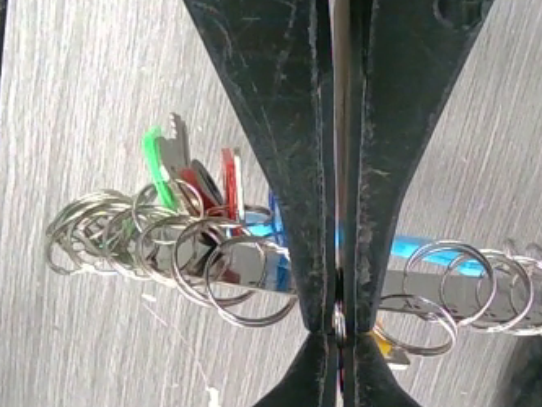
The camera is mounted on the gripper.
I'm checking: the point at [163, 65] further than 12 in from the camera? Yes.
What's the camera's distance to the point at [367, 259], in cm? 11.8 cm.
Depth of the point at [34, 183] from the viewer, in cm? 38.6 cm.
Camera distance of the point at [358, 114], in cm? 9.8 cm.
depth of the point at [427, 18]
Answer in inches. 3.3 in.
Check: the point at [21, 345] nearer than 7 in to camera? No.
